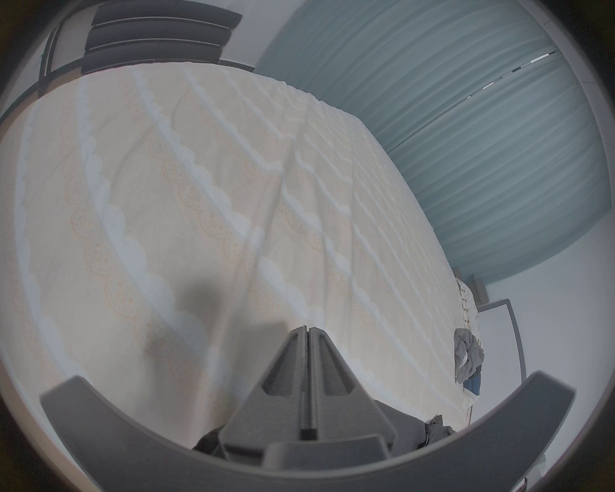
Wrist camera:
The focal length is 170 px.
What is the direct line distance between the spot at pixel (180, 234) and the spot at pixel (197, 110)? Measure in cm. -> 16.3 centimetres.
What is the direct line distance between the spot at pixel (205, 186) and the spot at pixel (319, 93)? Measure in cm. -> 179.2 centimetres.
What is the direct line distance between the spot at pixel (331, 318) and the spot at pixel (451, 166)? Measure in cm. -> 157.0 centimetres.
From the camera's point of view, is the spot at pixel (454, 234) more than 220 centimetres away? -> No.
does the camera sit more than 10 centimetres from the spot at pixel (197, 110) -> Yes.
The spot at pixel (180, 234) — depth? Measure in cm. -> 9.5 centimetres.
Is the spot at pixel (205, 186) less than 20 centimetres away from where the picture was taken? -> Yes.
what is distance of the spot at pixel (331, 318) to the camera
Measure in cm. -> 14.8 centimetres.
